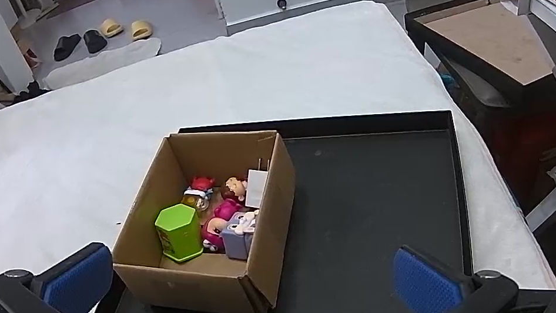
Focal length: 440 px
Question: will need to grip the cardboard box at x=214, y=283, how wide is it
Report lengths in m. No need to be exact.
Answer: 0.18m

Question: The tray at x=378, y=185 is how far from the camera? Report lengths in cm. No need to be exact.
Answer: 55cm

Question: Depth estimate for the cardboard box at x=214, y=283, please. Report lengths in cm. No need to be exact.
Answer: 40cm

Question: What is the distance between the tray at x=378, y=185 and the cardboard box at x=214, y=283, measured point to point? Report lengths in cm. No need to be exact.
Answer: 26cm

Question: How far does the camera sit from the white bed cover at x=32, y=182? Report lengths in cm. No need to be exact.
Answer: 76cm

